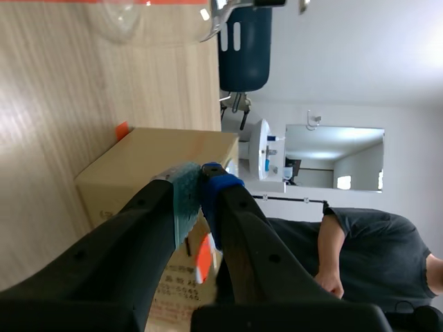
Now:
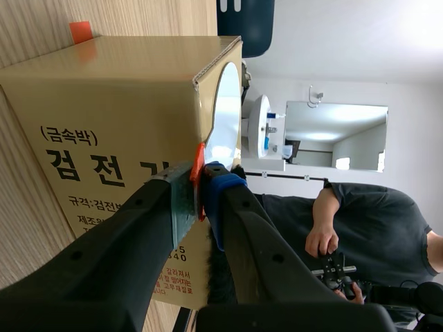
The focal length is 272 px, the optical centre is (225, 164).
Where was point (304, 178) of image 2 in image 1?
[304, 201]
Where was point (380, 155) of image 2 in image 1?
[379, 174]
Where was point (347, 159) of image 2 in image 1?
[348, 177]
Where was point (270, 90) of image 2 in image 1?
[270, 114]
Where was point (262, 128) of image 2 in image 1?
[263, 151]
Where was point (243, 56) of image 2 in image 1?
[243, 90]
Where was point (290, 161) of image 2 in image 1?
[291, 181]
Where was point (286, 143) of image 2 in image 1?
[286, 164]
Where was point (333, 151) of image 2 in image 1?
[334, 169]
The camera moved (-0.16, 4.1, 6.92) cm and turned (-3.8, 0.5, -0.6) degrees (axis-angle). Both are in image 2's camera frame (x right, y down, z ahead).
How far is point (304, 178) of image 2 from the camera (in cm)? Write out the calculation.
In image 1: (304, 201)
Lens distortion: small
With the camera's turn undone = (304, 201) rotated by (3.8, -0.5, 0.6) degrees = (301, 183)
Disparity in y = 183 - 178 = 5 px, too small to triangulate
Depth by eye ≈ 197.8 cm
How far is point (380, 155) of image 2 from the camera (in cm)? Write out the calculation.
In image 1: (379, 174)
Lens distortion: small
With the camera's turn undone = (379, 174) rotated by (3.8, -0.5, 0.6) degrees = (376, 158)
Disparity in x = 376 - 380 = -4 px, too small to triangulate
Depth by eye ≈ 258.3 cm
